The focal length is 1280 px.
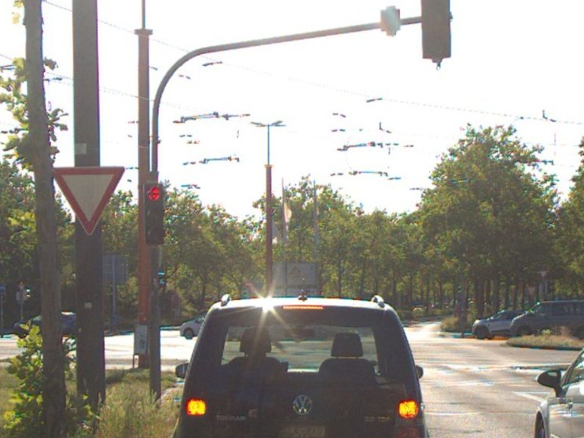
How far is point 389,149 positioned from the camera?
3658cm

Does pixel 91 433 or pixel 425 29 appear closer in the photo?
pixel 91 433

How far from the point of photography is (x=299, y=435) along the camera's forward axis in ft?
25.6

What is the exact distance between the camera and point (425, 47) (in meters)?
17.0

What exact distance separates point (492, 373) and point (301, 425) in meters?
28.2

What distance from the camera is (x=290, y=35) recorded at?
17807mm

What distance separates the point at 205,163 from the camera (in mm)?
33359

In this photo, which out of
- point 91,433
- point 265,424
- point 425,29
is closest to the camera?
point 265,424

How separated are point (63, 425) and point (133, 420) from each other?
59.3 inches

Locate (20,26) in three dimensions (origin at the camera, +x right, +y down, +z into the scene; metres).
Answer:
(-2.68, -1.80, 12.83)

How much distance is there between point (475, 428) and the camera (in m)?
17.9

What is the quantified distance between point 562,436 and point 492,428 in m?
7.04

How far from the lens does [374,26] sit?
1758cm

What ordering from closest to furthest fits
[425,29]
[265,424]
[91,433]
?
[265,424] < [91,433] < [425,29]

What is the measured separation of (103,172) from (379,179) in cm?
2492

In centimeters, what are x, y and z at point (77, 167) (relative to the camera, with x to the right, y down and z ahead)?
(-244, -55, 1465)

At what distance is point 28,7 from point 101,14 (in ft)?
7.97

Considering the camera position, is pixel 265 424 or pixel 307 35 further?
pixel 307 35

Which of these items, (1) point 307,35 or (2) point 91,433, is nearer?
(2) point 91,433

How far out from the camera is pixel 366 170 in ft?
121

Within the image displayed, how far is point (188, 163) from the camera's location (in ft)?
110

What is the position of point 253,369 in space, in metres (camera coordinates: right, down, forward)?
(-0.29, 1.08, 9.61)

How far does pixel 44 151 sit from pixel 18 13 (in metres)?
1.33
